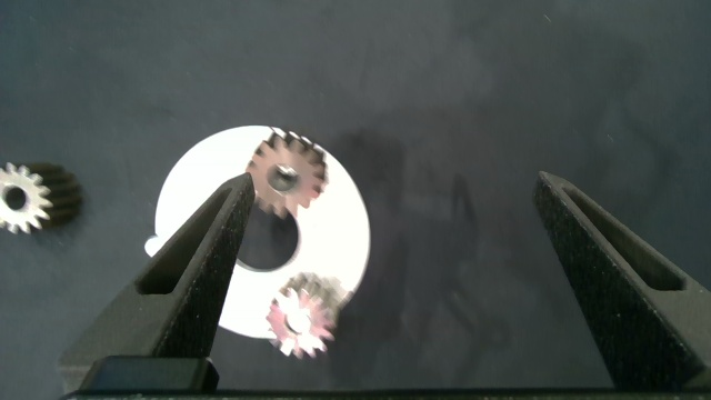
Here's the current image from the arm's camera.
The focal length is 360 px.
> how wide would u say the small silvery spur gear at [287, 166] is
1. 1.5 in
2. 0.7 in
1
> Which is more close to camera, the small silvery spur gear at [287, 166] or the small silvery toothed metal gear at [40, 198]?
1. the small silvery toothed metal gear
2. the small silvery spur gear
2
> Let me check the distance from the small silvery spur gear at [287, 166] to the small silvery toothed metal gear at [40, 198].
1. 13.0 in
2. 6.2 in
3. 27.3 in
2
